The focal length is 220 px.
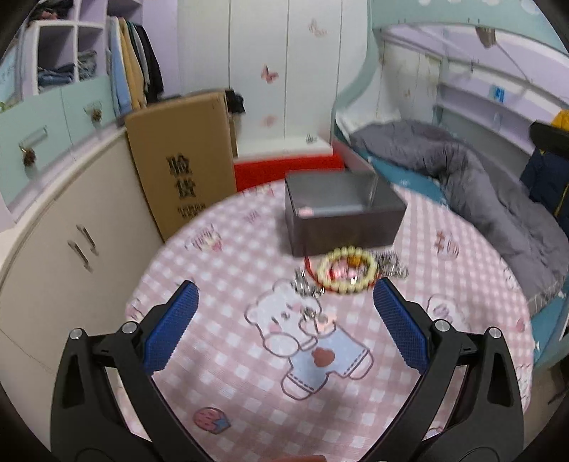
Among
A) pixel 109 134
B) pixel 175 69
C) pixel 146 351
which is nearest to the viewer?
pixel 146 351

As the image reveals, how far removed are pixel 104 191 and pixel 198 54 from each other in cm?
110.7

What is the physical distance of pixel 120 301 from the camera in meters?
0.584

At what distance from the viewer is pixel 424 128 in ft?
4.231

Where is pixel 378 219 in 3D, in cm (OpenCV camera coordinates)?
(10.8, 0.0, 24.2)

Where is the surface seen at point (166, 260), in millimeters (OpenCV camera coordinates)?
(-158, 54, 258)

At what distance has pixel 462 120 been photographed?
4.484 ft

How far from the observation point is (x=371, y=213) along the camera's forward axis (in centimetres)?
23.5

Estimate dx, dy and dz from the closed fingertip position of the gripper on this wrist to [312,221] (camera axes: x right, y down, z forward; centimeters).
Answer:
(2.8, -3.3, 10.1)

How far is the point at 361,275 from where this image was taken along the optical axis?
241mm

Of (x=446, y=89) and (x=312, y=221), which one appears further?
(x=446, y=89)

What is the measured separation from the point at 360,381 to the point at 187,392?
154 millimetres

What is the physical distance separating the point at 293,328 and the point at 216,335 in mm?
76

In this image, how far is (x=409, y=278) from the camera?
0.236 metres

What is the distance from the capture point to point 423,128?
50.70 inches

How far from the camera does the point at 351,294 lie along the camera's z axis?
22.5 centimetres

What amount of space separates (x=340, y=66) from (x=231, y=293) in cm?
168.8

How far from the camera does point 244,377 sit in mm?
153

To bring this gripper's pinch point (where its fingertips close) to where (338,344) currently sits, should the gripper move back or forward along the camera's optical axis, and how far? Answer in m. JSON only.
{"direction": "forward", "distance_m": 0.049}

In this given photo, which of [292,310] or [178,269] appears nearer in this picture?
[292,310]

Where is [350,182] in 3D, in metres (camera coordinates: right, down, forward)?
(0.085, -0.049, 0.282)

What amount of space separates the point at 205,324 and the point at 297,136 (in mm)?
1592

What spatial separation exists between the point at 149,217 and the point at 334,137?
1.390m

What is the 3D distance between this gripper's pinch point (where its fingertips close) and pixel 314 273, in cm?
12.6

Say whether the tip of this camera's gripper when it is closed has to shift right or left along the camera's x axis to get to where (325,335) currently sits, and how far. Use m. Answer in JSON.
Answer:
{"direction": "right", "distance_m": 0.038}

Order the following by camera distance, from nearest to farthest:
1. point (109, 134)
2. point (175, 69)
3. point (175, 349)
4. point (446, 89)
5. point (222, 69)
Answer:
point (175, 349), point (109, 134), point (175, 69), point (222, 69), point (446, 89)

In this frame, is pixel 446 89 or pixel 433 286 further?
pixel 446 89
